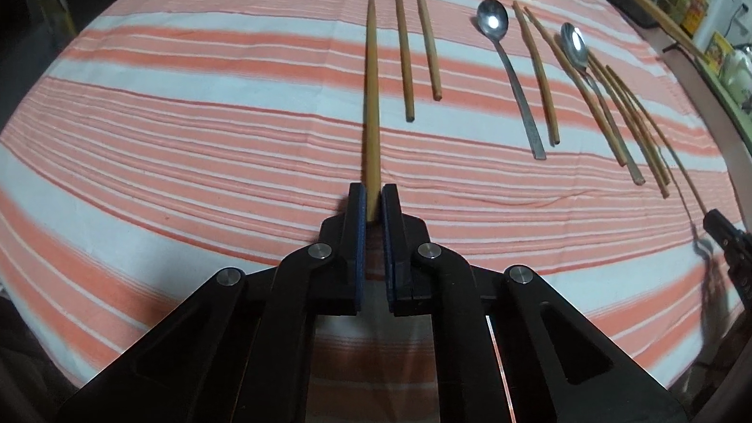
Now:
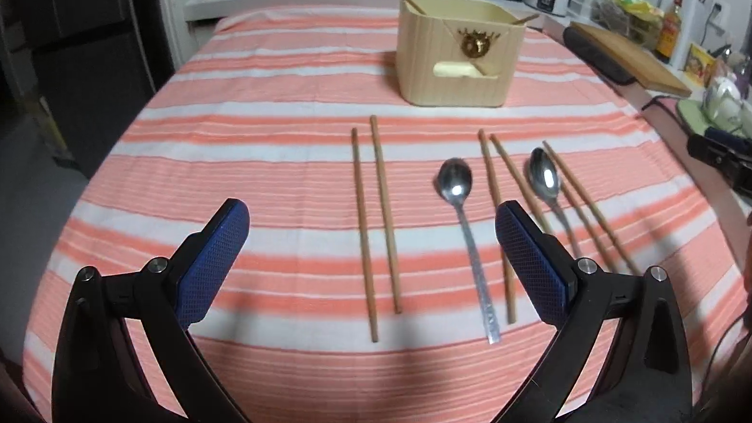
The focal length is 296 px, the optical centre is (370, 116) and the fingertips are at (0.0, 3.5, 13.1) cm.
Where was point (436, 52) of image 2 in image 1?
out of view
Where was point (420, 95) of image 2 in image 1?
out of view
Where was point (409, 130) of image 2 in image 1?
out of view
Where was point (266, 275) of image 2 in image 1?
[295, 49]
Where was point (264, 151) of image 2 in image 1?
out of view
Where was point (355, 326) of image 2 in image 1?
[388, 102]
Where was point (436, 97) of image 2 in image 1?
out of view
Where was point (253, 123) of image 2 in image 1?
out of view
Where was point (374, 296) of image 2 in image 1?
[411, 80]
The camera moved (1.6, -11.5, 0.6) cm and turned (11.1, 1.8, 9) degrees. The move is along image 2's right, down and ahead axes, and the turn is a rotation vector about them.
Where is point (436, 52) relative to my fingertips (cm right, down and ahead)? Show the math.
Match in image 1: out of view, so can't triangulate
Estimated depth: about 32.7 cm
Right of the camera: about 7.6 cm
Down from the camera: about -7.3 cm
From the fingertips = (right, down, depth) - fingertips = (7.6, -7.3, 32.7) - (0.0, 3.5, 13.1) = (7.6, -10.8, 19.6) cm
Between the fingers? no
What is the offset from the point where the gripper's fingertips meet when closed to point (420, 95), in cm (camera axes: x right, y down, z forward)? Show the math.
Match in image 1: out of view, so can't triangulate
Estimated depth: about 36.2 cm
Right of the camera = (x - centre x) * depth / focal length = (420 - 370) * 36.2 / 296 = 6.1 cm
Down from the camera = (y - centre y) * depth / focal length = (95 - 116) * 36.2 / 296 = -2.6 cm
From the fingertips = (right, down, depth) - fingertips = (6.1, -2.6, 36.2) - (0.0, 3.5, 13.1) = (6.1, -6.1, 23.1) cm
Between the fingers? no
